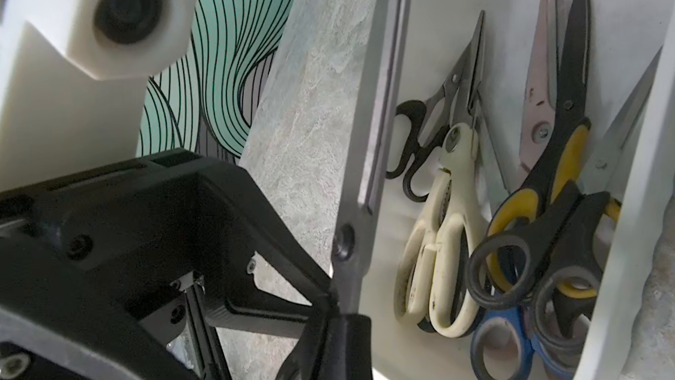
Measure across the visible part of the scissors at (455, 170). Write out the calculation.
Actual size ≈ 19.4 cm
Edges: (432, 327), (480, 12)
Size in the image = √((480 − 432)² + (327 − 12)²) = 319 px
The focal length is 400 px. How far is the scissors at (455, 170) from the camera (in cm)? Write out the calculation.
Distance = focal length × actual size / size in the image = 400 × 19.4 / 319 = 24.3 cm
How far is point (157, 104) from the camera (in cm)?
56.6
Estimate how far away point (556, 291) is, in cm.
17.7
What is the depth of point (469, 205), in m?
0.23
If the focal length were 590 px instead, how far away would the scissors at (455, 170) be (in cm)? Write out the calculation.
Distance = focal length × actual size / size in the image = 590 × 19.4 / 319 = 35.9 cm
